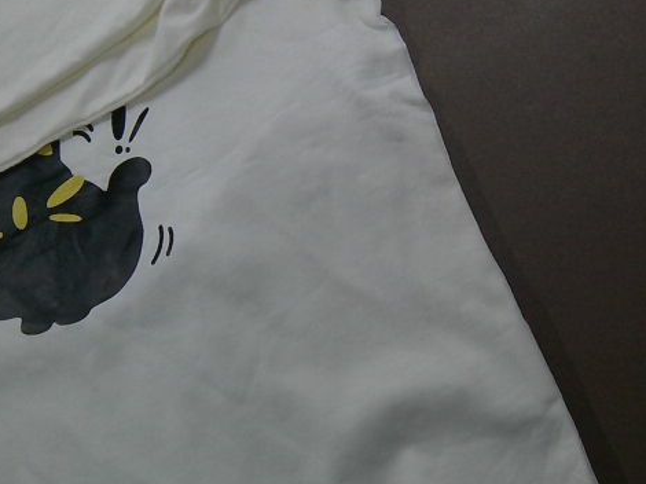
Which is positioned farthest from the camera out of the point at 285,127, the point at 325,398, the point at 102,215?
the point at 102,215

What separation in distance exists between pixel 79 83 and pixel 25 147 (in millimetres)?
51

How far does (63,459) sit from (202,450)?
0.09 m

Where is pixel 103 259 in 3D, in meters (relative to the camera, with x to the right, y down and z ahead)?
(-0.120, 0.010, 0.359)

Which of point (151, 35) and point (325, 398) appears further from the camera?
point (151, 35)

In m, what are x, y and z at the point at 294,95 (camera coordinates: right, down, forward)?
(-0.014, -0.075, 0.332)

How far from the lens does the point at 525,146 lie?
11.21 inches

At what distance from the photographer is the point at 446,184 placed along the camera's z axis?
29.4 cm

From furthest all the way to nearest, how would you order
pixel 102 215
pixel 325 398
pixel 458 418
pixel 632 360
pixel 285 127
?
pixel 102 215 → pixel 285 127 → pixel 325 398 → pixel 458 418 → pixel 632 360

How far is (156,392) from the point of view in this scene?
0.33m

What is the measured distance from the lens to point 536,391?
10.31 inches

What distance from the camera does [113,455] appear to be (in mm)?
335

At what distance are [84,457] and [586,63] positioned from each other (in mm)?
317

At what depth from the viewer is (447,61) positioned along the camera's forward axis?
306 mm

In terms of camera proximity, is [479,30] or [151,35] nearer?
[479,30]

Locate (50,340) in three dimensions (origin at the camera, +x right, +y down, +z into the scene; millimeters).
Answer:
(-152, 55, 363)

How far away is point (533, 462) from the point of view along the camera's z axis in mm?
259

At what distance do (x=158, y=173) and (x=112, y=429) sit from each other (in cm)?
13.9

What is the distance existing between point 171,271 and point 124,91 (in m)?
0.11

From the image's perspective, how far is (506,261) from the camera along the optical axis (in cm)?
28.0

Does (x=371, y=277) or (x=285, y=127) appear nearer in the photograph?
(x=371, y=277)

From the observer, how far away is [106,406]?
0.34 metres

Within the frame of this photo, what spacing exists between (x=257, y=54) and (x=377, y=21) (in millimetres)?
67
